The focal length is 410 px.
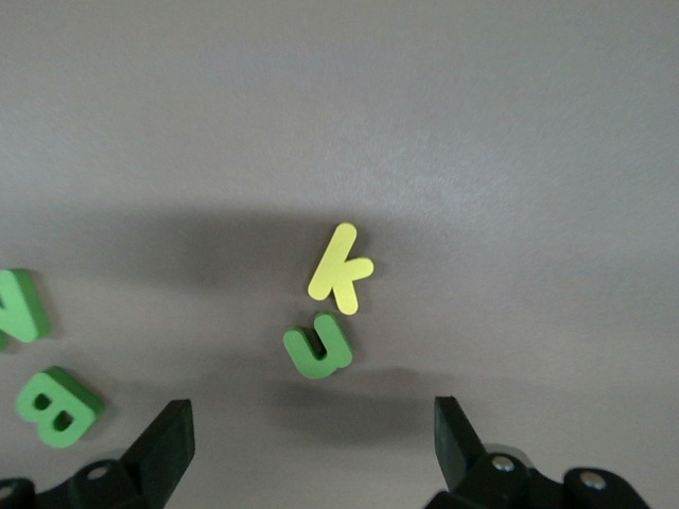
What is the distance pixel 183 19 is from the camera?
16.4cm

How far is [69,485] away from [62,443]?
95 mm

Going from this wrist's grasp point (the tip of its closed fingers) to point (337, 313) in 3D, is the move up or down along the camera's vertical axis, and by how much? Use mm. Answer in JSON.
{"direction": "up", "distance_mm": 35}

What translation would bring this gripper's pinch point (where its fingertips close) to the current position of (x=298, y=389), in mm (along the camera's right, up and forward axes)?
(-8, 1, 16)

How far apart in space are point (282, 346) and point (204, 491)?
77 mm

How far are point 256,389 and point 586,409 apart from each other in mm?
147

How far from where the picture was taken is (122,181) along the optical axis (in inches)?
6.73

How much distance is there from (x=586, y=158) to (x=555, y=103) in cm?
2.6

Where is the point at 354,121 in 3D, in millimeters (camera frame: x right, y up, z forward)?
(5, 56, 169)

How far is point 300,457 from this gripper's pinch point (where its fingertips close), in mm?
37

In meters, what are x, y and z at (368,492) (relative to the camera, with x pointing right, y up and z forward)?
(0.012, -0.107, 0.185)

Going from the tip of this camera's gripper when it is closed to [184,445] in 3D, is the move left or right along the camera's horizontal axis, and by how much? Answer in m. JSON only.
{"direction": "left", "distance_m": 0.044}

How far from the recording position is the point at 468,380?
0.18 metres

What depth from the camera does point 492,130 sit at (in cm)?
16.9

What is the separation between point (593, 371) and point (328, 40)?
0.18 metres

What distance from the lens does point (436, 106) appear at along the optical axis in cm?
16.8

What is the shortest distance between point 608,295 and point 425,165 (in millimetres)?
97

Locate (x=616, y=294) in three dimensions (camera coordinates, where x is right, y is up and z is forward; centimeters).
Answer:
(11.9, -1.6, 17.6)

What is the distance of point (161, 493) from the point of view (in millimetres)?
122

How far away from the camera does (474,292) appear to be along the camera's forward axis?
0.18m

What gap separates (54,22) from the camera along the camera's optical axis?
0.16 m

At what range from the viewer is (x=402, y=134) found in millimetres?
169
